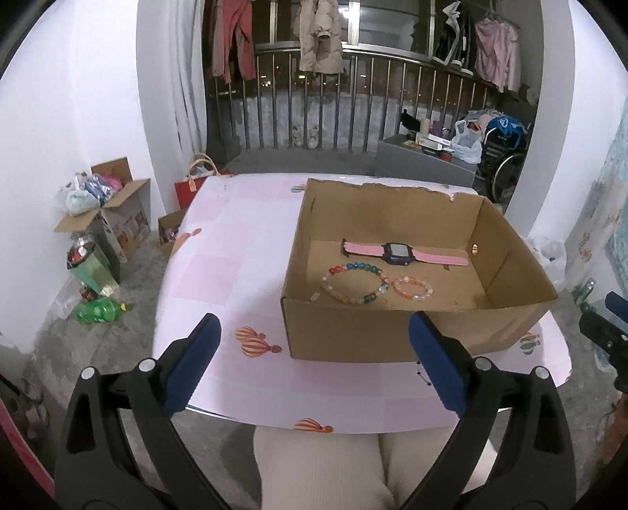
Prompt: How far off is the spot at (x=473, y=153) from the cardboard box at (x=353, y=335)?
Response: Looks like 130.4 centimetres.

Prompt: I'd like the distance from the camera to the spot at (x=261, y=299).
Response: Depth: 31.4 centimetres.

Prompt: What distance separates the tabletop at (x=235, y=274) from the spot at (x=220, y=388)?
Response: The distance is about 17.4 centimetres.

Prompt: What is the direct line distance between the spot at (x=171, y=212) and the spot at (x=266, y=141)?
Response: Approximately 141.0 centimetres.

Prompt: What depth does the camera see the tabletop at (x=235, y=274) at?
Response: Looks like 34.7 centimetres.

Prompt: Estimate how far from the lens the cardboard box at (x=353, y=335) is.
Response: 20.1 centimetres from the camera.

